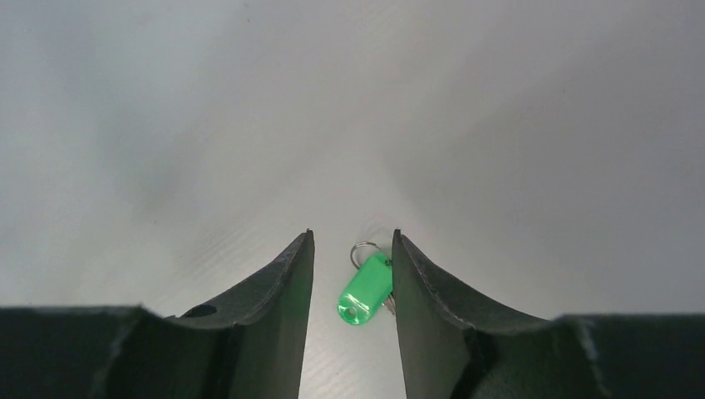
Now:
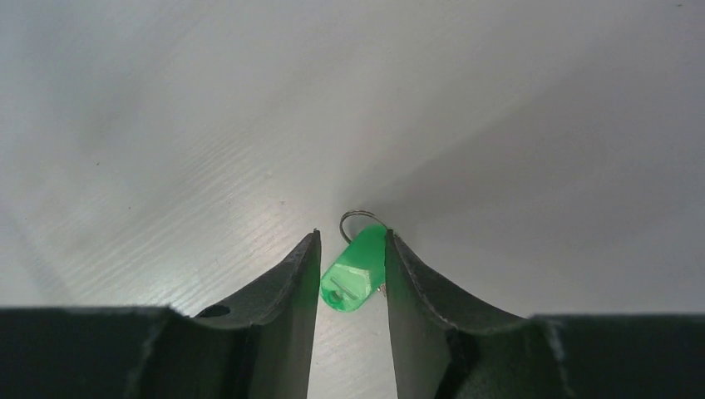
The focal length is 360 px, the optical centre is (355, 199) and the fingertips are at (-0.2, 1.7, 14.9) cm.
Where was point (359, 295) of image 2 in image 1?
[368, 310]
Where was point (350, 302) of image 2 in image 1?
[360, 317]
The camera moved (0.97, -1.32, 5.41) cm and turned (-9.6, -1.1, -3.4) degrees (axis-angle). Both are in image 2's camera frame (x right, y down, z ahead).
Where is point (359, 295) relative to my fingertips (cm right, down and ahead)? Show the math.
In image 1: (368, 310)
Lens distortion: small
Without the rotation = (368, 310) rotated by (9.6, 1.1, 3.4) degrees = (370, 247)
Shift in y = 247 − 295 = -48 px
Pixels from centre = 247 − 199 = 48 px
Depth = (focal length × move down − pixels from centre × move ahead) ÷ shift = (360 × (-1.32) − 48 × 5.41) ÷ (-48) = (-475.2 − 259.68) ÷ (-48) = -734.88 ÷ (-48) = 15.3 cm
Right of the camera = (x − centre x) × depth ÷ focal length = (359 − 355) × 15.3 ÷ 360 = 0.2 cm
Down from the camera = (y − centre y) × depth ÷ focal length = (295 − 199) × 15.3 ÷ 360 = 4.1 cm
Offset = (right, down, depth) − fingertips = (0.2, 4.1, 15.3) − (-0.2, 1.7, 14.9) = (0.4, 2.4, 0.4) cm
Between the fingers? maybe
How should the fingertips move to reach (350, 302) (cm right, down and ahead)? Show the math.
In image 1: (360, 317)
Lens distortion: small
Without the rotation = (360, 317) rotated by (9.6, 1.1, 3.4) degrees = (362, 253)
Shift in y = 253 − 302 = -49 px
Pixels from centre = 253 − 199 = 54 px
Depth = (focal length × move down − pixels from centre × move ahead) ÷ shift = (360 × (-1.32) − 54 × 5.41) ÷ (-49) = (-475.2 − 292.14) ÷ (-49) = -767.34 ÷ (-49) = 15.7 cm
Right of the camera = (x − centre x) × depth ÷ focal length = (350 − 355) × 15.7 ÷ 360 = -0.2 cm
Down from the camera = (y − centre y) × depth ÷ focal length = (302 − 199) × 15.7 ÷ 360 = 4.5 cm
Offset = (right, down, depth) − fingertips = (-0.2, 4.5, 15.7) − (-0.2, 1.7, 14.9) = (0.0, 2.8, 0.8) cm
Between the fingers? no
